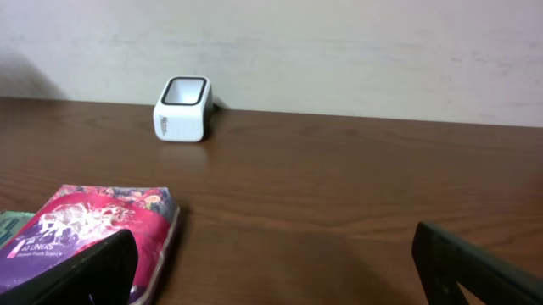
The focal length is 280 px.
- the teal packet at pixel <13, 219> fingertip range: 0.323 m
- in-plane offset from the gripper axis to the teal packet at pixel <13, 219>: left 0.263 m; down 0.110 m
